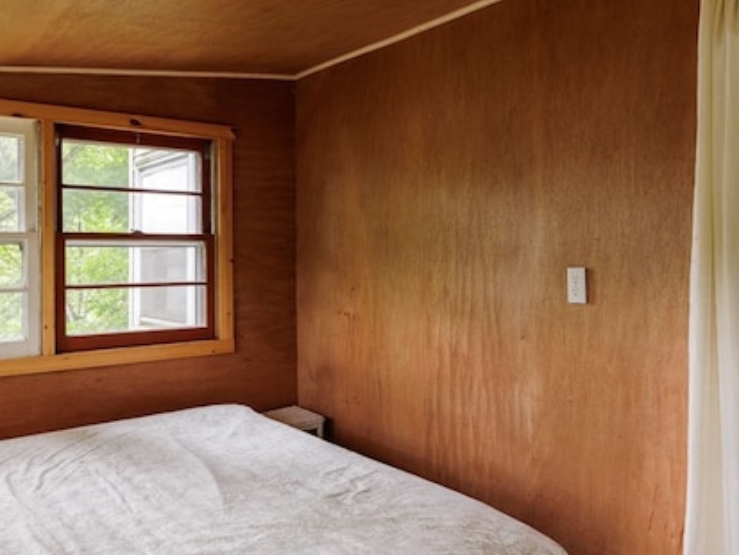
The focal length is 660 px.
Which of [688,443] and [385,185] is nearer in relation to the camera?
[688,443]

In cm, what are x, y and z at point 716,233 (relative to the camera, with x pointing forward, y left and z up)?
(163, -89, 11)

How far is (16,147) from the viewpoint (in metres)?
2.74

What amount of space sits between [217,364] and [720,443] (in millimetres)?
2225

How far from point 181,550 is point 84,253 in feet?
5.55

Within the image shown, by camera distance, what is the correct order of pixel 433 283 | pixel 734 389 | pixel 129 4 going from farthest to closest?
pixel 433 283
pixel 129 4
pixel 734 389

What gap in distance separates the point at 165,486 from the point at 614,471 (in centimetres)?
132

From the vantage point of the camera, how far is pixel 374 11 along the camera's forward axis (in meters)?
2.33

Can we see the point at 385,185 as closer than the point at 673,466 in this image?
No

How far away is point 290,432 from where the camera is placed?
98.4 inches

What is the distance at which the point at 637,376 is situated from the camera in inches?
73.5

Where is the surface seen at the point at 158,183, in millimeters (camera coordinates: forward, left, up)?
(3127, 971, 437)

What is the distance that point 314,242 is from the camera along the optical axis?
3253mm

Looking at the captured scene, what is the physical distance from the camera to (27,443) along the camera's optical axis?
2.45 metres

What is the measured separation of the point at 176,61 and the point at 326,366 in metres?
1.52

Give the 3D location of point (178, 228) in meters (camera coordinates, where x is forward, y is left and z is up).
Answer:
(3.13, 0.88, 0.23)

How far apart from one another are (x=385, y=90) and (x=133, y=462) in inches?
66.6

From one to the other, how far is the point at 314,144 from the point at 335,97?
0.89 ft

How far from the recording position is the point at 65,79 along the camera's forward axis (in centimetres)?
279

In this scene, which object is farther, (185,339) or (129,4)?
(185,339)

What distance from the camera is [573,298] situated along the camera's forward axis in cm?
202

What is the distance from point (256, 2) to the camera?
7.01 ft

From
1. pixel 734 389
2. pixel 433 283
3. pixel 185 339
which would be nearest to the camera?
pixel 734 389
